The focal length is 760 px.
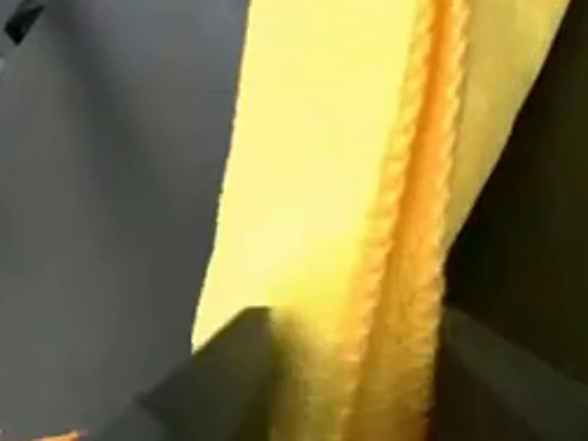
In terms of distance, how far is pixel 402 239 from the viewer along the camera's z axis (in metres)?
0.100

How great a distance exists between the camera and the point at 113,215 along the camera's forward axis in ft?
0.944

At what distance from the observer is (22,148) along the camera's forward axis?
1.150ft

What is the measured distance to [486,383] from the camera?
8.0 cm

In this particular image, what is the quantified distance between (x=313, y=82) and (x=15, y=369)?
0.184 metres

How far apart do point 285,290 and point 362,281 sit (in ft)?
0.046

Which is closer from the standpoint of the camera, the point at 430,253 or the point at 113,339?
the point at 430,253

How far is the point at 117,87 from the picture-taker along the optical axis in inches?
13.82

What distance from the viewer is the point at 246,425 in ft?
0.240

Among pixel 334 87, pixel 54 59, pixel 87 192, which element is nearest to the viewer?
pixel 334 87

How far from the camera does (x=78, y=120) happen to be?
1.132 feet

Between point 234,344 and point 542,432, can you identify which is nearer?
point 542,432

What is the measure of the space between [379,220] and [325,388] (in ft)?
0.075

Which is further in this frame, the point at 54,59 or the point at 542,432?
the point at 54,59

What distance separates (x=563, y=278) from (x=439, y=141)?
106 millimetres

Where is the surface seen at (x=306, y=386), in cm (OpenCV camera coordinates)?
(0.2, 2.2, 10.1)

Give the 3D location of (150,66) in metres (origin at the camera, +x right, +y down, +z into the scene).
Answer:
(-0.067, -0.072, 0.350)

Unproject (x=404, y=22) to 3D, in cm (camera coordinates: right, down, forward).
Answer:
(1.5, -2.6, 10.2)

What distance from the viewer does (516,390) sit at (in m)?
0.078

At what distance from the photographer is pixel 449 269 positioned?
0.208 meters

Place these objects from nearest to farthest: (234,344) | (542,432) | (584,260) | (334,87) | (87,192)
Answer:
1. (542,432)
2. (234,344)
3. (334,87)
4. (584,260)
5. (87,192)

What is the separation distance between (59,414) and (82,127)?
150 millimetres

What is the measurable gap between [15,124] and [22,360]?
0.504ft
